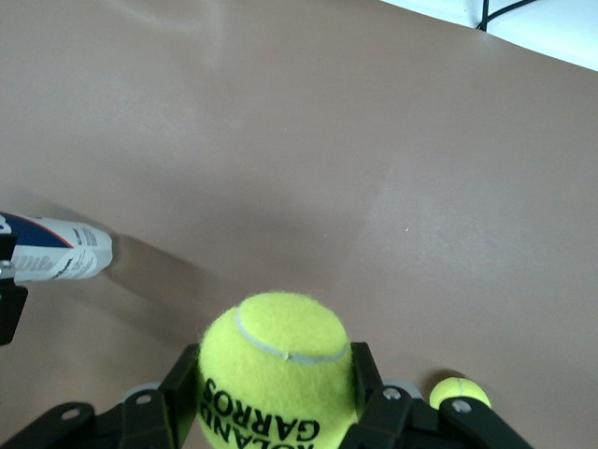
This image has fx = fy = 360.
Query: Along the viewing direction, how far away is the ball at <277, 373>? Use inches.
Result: 4.6 in
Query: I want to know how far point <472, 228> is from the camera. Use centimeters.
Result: 45.9 cm
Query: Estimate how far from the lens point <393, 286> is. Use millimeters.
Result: 476 mm
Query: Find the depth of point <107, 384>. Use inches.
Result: 21.4 in
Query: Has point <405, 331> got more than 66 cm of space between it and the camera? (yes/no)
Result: No
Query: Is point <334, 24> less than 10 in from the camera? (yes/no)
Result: No
